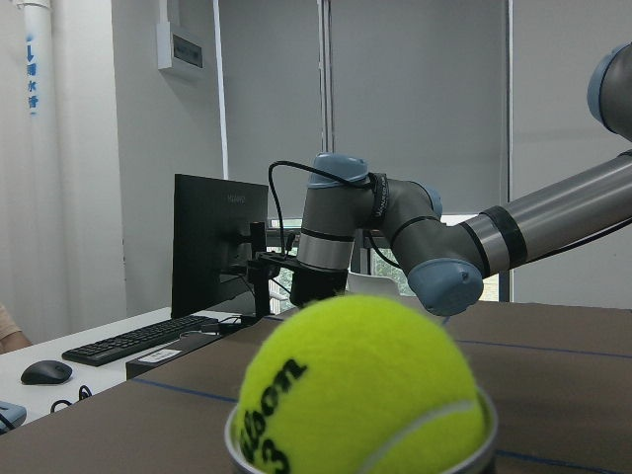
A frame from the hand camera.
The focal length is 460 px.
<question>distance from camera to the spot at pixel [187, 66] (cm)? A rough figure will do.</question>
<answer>253 cm</answer>
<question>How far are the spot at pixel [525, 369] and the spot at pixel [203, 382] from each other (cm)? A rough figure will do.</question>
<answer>51 cm</answer>
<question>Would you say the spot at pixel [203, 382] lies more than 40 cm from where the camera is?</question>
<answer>yes</answer>
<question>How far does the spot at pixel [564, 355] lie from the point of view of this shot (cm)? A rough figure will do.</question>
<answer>79 cm</answer>
